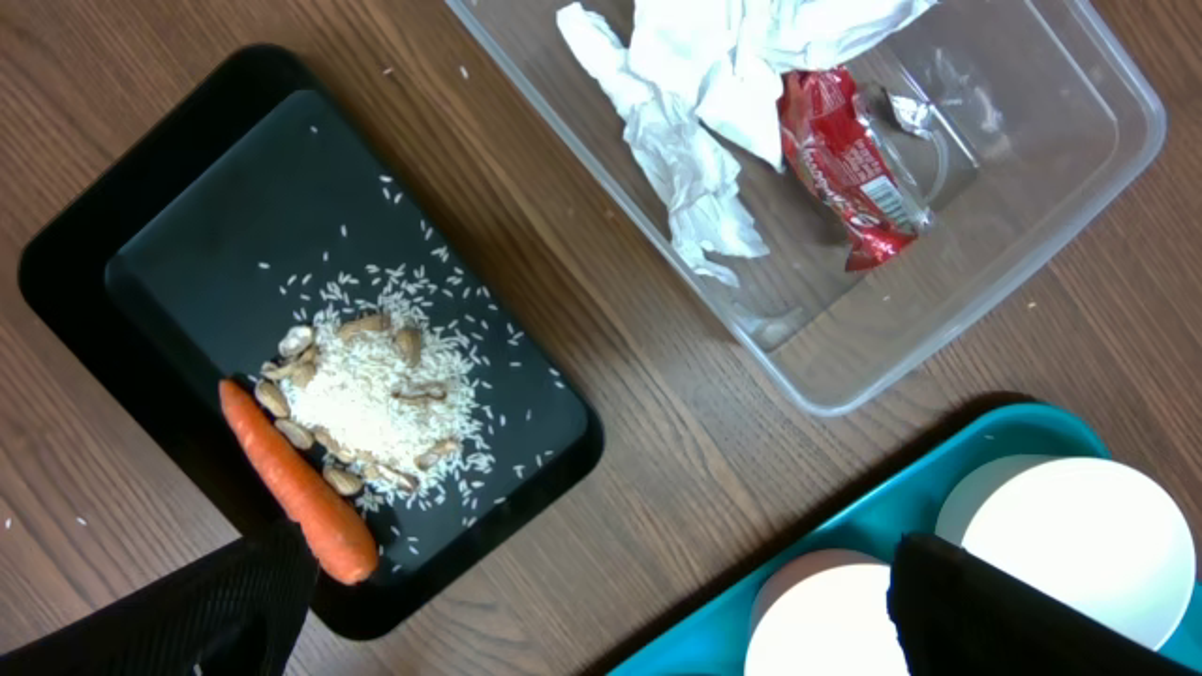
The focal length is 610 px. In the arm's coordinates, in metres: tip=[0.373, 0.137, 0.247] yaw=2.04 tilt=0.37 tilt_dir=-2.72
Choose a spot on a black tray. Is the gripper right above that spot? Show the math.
Black tray: at (235, 190)
Spot straight below the gripper: (593, 359)
Gap right in the image ≈ -0.196 m
Gap up in the image ≈ 0.091 m
Image right, in the arm's axes = (cos(yaw), sin(yaw)) = (cos(2.04), sin(2.04)) = (-0.452, 0.892)
Image up, in the arm's axes = (-sin(yaw), cos(yaw)) = (-0.892, -0.452)
Move = gap right * image right + gap up * image up = -0.196 * (-0.452, 0.892) + 0.091 * (-0.892, -0.452) = (0.007, -0.216) m
Target = tip + move = (0.373, 0.137) + (0.007, -0.216) = (0.380, -0.079) m
Length of the move = sqrt(0.007^2 + (-0.216)^2) = 0.216 m
Lined up (within 0.02 m)? 0.216 >= 0.02, so no
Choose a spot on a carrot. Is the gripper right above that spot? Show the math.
Carrot: at (340, 541)
Spot straight below the gripper: (593, 359)
Gap right in the image ≈ -0.134 m
Gap up in the image ≈ -0.097 m
Image right, in the arm's axes = (cos(yaw), sin(yaw)) = (cos(2.04), sin(2.04)) = (-0.452, 0.892)
Image up, in the arm's axes = (-sin(yaw), cos(yaw)) = (-0.892, -0.452)
Move = gap right * image right + gap up * image up = -0.134 * (-0.452, 0.892) + (-0.097) * (-0.892, -0.452) = (0.147, -0.076) m
Target = tip + move = (0.373, 0.137) + (0.147, -0.076) = (0.520, 0.061) m
Length of the move = sqrt(0.147^2 + (-0.076)^2) = 0.165 m
Lined up (within 0.02 m)? 0.165 >= 0.02, so no
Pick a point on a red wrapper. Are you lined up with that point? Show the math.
Red wrapper: at (832, 151)
Spot straight below the gripper: (593, 359)
Gap right in the image ≈ 0.120 m
Gap up in the image ≈ 0.112 m
Image right, in the arm's axes = (cos(yaw), sin(yaw)) = (cos(2.04), sin(2.04)) = (-0.452, 0.892)
Image up, in the arm's axes = (-sin(yaw), cos(yaw)) = (-0.892, -0.452)
Move = gap right * image right + gap up * image up = 0.120 * (-0.452, 0.892) + 0.112 * (-0.892, -0.452) = (-0.154, 0.056) m
Target = tip + move = (0.373, 0.137) + (-0.154, 0.056) = (0.219, 0.193) m
Length of the move = sqrt((-0.154)^2 + 0.056^2) = 0.164 m
Lined up (within 0.02 m)? 0.164 >= 0.02, so no
